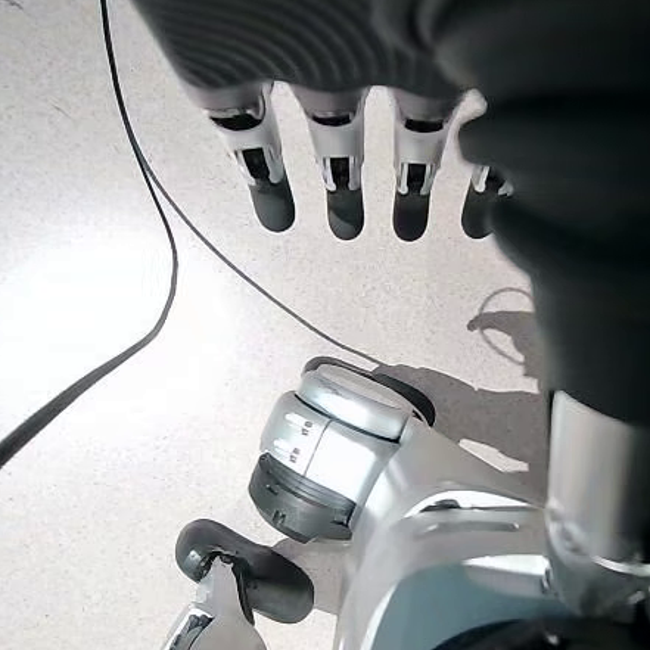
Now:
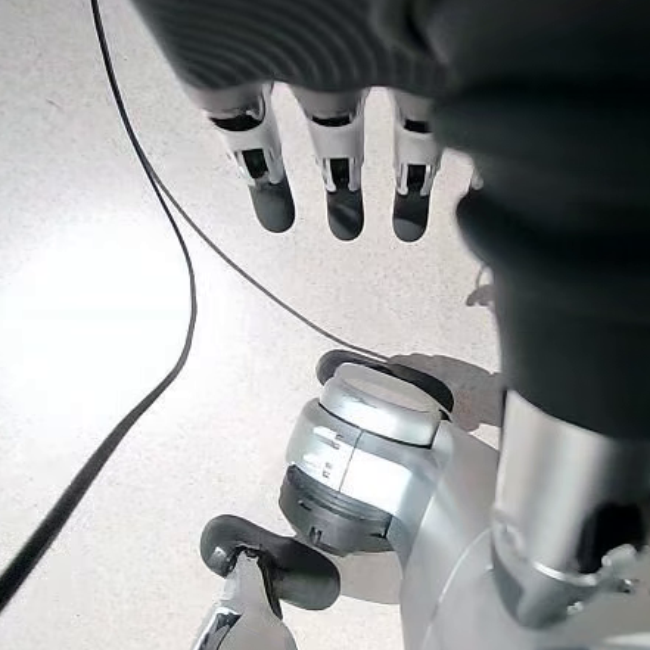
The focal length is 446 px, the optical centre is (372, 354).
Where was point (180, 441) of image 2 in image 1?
[162, 442]
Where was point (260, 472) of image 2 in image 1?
[239, 477]
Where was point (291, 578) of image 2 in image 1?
[265, 587]
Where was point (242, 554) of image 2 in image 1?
[217, 560]
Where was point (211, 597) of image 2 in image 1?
[184, 602]
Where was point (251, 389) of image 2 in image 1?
[236, 393]
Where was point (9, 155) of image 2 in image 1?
[13, 156]
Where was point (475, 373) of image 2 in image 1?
[458, 387]
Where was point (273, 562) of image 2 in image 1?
[248, 570]
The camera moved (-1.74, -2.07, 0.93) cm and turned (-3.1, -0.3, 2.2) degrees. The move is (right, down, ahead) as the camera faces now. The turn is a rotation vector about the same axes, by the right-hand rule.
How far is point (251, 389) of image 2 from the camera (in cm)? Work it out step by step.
Same point in image 1: (236, 393)
Lens distortion: small
Corrected for the turn = (236, 393) rotated by (3.1, 0.3, -2.2) degrees = (240, 374)
Shift in y = 374 − 389 = -15 px
Pixels from centre = 374 − 354 = 20 px
Depth = (focal length × move down − pixels from centre × move ahead) / shift = (446 × (-2.07) − 20 × 0.93) / (-15) = (-923.22 − 18.6) / (-15) = -941.82 / (-15) = 62.8 cm
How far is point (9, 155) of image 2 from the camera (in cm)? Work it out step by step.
Same point in image 1: (13, 156)
Lens distortion: small
Corrected for the turn = (13, 156) rotated by (3.1, 0.3, -2.2) degrees = (0, 142)
Shift in y = 142 − 155 = -13 px
Pixels from centre = 142 − 354 = -212 px
Depth = (focal length × move down − pixels from centre × move ahead) / shift = (446 × (-2.07) − (-212) × 0.93) / (-13) = (-923.22 − (-197.16)) / (-13) = -726.06 / (-13) = 55.9 cm
